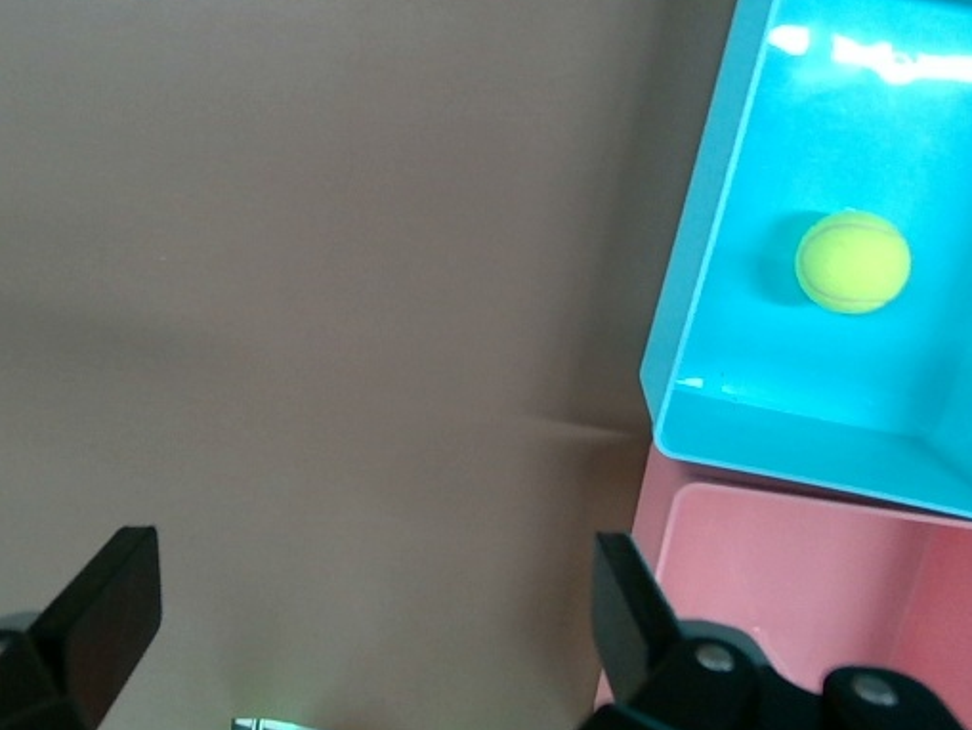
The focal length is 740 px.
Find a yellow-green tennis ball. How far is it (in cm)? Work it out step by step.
Position in the image: (852, 258)
Opposite edges: (852, 211), (852, 312)
Size in the image = 312 - 211 = 101 px
Physical size ≈ 6.5 cm
Distance = focal length · physical size / size in the image = 740 · 6.5 / 101 = 47.6 cm
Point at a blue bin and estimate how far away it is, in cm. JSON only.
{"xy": [877, 86], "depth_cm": 48.9}
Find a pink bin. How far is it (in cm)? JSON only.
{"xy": [835, 583], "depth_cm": 56.9}
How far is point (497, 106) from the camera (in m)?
0.51
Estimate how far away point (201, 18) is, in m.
0.51
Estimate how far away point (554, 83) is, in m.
0.50
